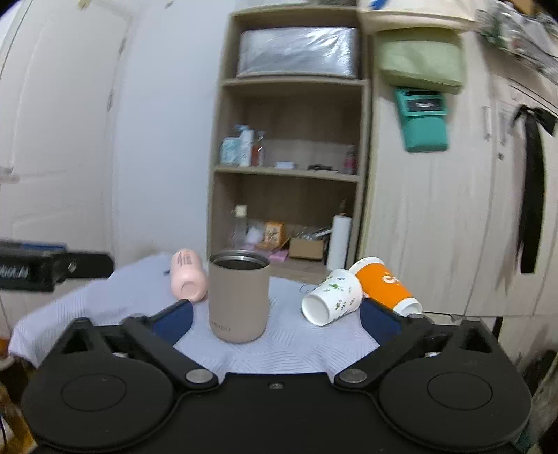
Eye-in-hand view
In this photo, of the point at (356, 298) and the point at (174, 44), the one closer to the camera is the point at (356, 298).
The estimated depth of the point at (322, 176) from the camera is 75 cm.
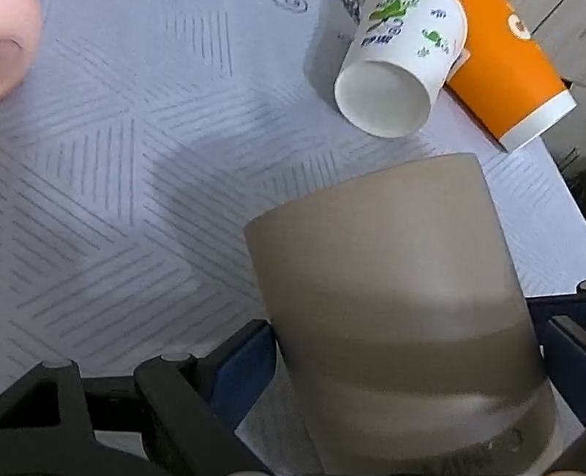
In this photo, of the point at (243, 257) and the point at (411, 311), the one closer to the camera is the point at (411, 311).
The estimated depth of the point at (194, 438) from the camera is 8 cm.
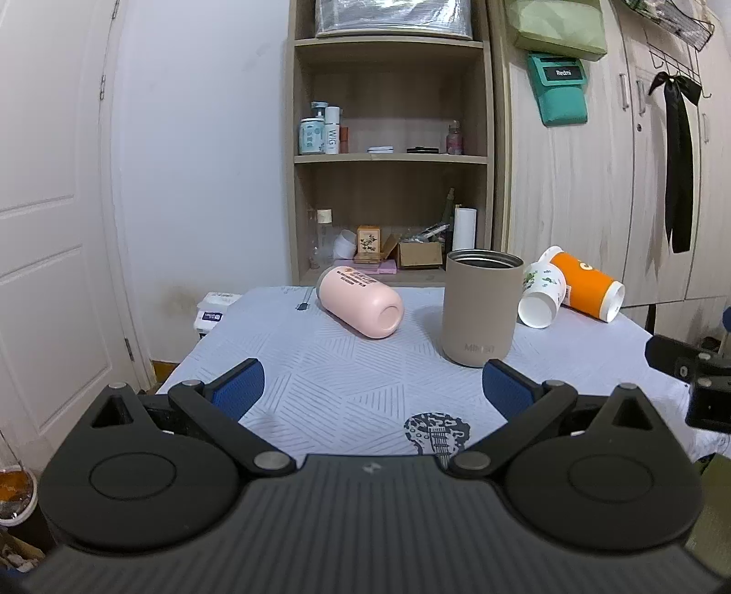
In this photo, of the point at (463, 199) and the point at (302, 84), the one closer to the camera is the point at (302, 84).
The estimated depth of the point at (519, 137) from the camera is 67 cm.
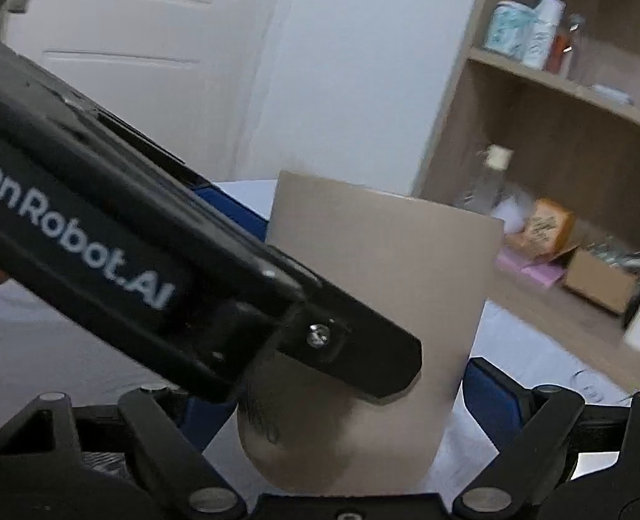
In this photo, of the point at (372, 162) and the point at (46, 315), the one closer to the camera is the point at (46, 315).
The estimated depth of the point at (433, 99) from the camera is 109 cm.
